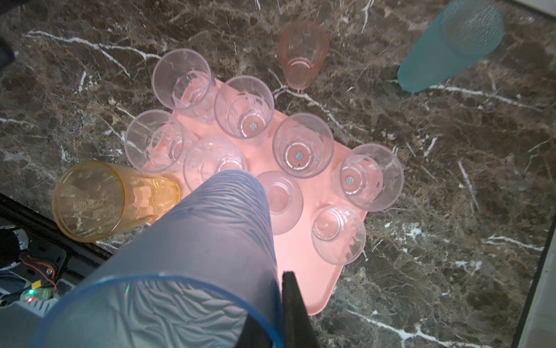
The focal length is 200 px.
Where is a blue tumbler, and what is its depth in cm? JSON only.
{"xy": [464, 34], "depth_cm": 25.1}
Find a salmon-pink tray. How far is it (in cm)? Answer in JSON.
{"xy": [317, 274], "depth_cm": 33.4}
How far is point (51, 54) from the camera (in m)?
0.381
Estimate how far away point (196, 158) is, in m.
0.283
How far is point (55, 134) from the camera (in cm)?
36.8
